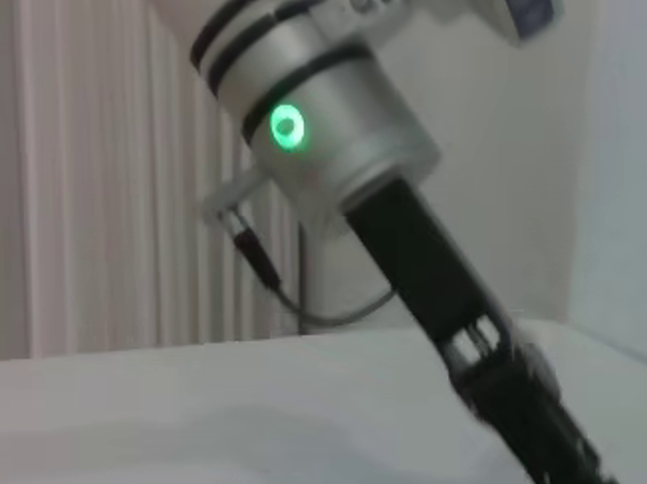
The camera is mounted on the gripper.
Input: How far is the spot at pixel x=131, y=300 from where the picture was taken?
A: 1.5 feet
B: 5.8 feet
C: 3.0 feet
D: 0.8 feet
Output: B: 5.8 feet
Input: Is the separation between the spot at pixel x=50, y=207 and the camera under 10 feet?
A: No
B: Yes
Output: B: Yes
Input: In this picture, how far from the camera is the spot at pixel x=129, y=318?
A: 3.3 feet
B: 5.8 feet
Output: B: 5.8 feet
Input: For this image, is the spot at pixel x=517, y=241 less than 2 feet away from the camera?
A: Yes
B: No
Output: B: No
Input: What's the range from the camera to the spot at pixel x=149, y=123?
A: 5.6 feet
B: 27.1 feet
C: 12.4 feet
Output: A: 5.6 feet
